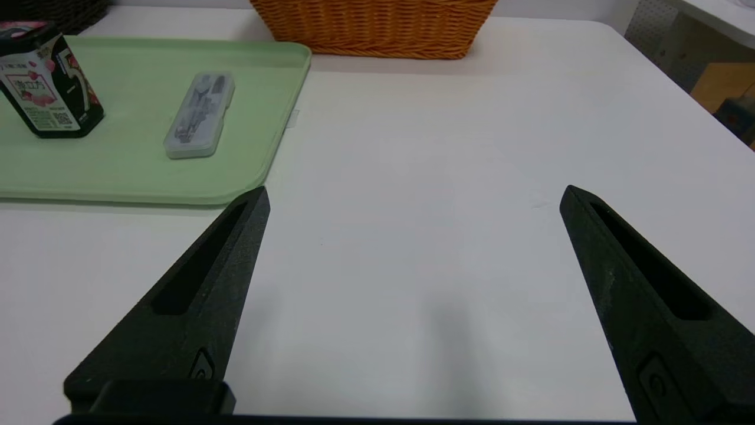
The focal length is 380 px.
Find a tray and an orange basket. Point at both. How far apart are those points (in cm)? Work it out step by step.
Tray: pixel (248, 172), depth ≈ 28.6 cm
Orange basket: pixel (377, 26), depth ≈ 41.3 cm
Difference in the image plane ≈ 19.7 cm
Depth difference = 41.3 − 28.6 = 12.7 cm
Straight-line distance = √(difference in the image plane² + depth difference²) = √(19.7² + 12.7²) = 23.4 cm
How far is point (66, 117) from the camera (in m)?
0.298
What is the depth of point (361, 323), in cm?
20.1
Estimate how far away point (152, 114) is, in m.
0.342
